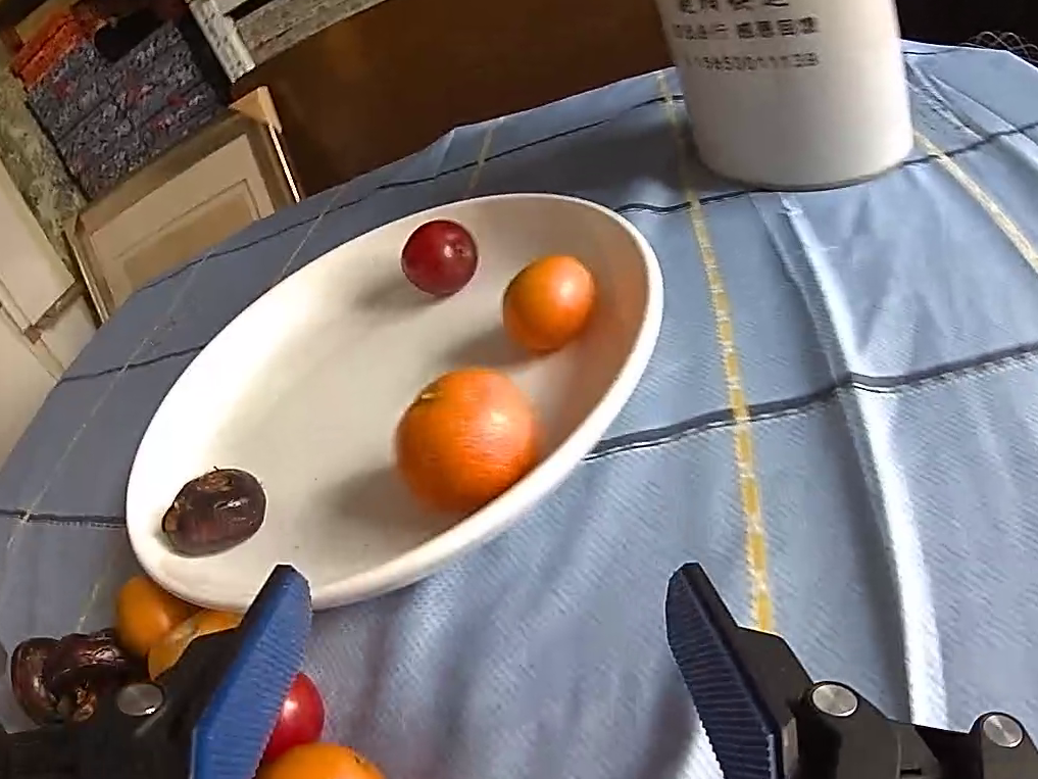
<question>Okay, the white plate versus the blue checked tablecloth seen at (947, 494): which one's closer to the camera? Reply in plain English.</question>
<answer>The nearer one is the blue checked tablecloth.</answer>
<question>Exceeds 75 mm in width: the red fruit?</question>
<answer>no</answer>
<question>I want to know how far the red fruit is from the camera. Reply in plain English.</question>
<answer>The depth is 311 mm.</answer>
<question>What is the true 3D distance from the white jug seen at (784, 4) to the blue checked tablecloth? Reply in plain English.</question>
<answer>Just about 231 mm.</answer>
